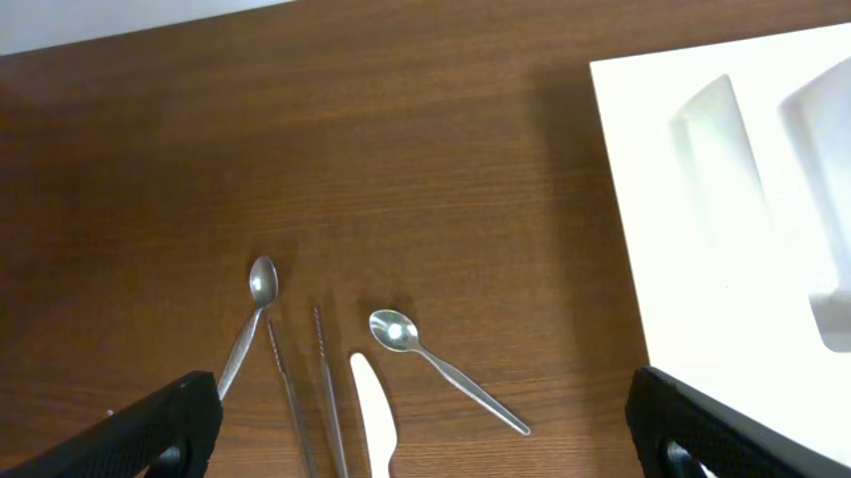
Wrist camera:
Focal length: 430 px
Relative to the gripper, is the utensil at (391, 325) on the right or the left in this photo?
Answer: left
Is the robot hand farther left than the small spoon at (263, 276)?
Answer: no
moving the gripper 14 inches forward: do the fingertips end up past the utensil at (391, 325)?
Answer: yes
